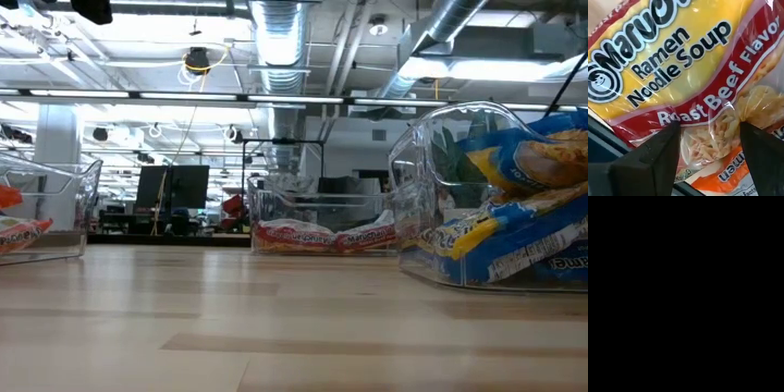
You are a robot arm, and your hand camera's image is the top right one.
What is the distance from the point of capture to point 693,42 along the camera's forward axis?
80mm

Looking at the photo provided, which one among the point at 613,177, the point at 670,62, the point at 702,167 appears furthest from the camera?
the point at 702,167

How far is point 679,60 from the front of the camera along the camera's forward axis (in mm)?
84

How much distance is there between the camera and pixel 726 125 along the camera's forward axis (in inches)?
3.87

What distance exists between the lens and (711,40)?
79mm

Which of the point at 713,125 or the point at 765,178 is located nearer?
the point at 765,178

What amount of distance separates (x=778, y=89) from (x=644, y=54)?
7.1 cm

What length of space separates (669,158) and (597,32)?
65mm

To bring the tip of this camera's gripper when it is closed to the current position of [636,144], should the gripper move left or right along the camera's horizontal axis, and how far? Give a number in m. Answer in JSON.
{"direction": "left", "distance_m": 0.046}

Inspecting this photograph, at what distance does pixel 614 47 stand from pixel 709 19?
0.04 meters

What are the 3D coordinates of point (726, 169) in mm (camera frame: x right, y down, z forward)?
(26, 46, 112)

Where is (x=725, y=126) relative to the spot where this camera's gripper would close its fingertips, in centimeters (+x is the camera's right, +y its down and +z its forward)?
(0.6, -0.3, -1.0)

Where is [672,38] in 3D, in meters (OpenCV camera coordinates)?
(-0.006, -0.027, 0.080)

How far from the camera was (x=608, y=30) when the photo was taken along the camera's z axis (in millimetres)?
80

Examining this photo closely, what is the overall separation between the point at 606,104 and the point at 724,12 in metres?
0.07

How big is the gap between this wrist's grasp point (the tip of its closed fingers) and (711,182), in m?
0.04

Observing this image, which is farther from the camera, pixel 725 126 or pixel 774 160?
pixel 725 126

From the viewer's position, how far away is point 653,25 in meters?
0.08

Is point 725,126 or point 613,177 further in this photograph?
point 725,126

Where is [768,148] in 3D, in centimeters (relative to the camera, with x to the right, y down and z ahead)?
(3.3, 2.1, 6.9)

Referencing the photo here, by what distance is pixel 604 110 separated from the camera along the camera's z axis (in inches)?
3.76

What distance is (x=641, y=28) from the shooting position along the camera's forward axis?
0.08m

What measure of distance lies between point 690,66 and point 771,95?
4.7 centimetres

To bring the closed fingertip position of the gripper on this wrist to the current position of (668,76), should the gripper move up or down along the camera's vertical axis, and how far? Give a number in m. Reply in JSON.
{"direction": "up", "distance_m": 0.030}

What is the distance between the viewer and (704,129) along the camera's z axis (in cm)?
10.1

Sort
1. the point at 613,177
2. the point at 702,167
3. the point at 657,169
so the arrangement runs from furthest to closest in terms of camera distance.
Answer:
1. the point at 702,167
2. the point at 657,169
3. the point at 613,177
